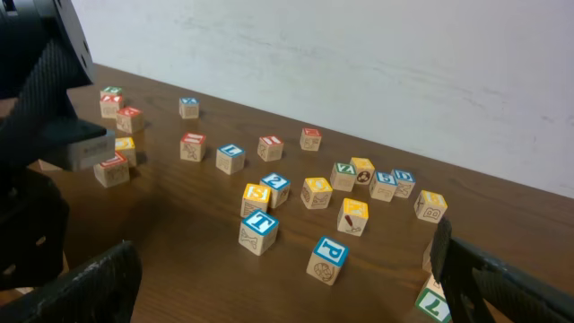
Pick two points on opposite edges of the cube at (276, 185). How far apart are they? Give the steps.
Real size ≈ 4.1 cm
Edges: (271, 173), (283, 202)
Size in pixels = sqrt((283 - 271)^2 + (202 - 173)^2) = 31 px
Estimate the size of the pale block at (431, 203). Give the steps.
Real size ≈ 3.9 cm
Edges: (427, 220), (434, 193)
Size in pixels = sqrt((434 - 427)^2 + (220 - 193)^2) = 28 px
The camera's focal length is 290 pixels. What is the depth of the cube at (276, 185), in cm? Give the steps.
Distance from the camera = focal length * real size / size in pixels = 290 * 4.1 / 31 = 38.4 cm
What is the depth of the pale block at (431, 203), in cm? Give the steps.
Distance from the camera = focal length * real size / size in pixels = 290 * 3.9 / 28 = 40.4 cm
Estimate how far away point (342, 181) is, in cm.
43.1
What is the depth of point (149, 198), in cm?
34.8
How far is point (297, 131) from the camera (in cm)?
58.6
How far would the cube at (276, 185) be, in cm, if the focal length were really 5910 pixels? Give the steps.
Distance from the camera = focal length * real size / size in pixels = 5910 * 4.1 / 31 = 781.6 cm
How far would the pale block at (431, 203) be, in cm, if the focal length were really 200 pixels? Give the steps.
Distance from the camera = focal length * real size / size in pixels = 200 * 3.9 / 28 = 27.9 cm
